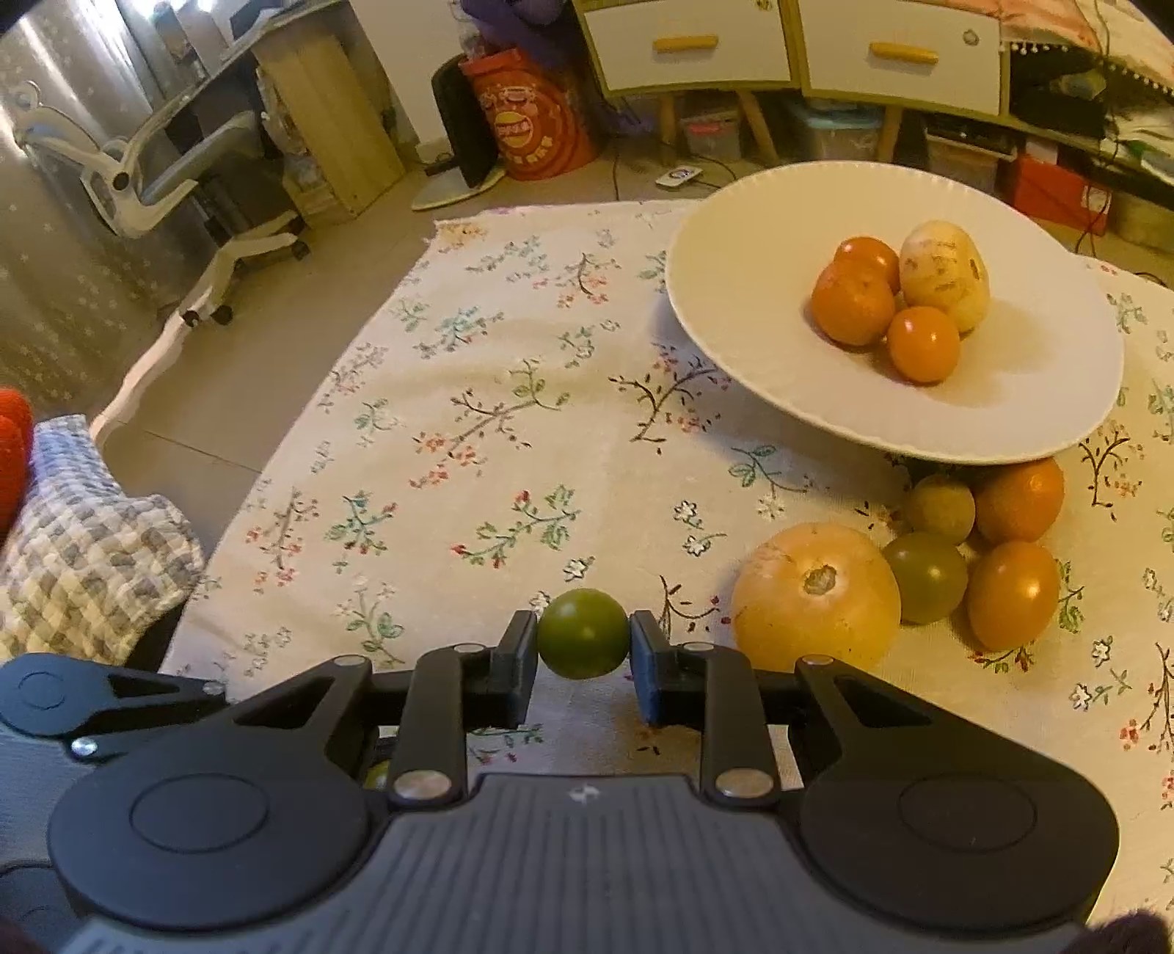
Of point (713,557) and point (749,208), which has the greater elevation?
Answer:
Point (749,208)
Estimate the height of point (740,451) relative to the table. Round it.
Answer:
About 0 cm
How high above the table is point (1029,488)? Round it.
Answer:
About 3 cm
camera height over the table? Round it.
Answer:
About 18 cm
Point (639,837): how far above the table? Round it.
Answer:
About 12 cm
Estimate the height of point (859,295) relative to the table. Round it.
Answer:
About 3 cm
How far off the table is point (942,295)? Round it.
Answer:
About 4 cm
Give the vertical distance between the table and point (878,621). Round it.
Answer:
About 3 cm
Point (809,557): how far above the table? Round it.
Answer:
About 4 cm
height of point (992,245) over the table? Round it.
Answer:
About 3 cm
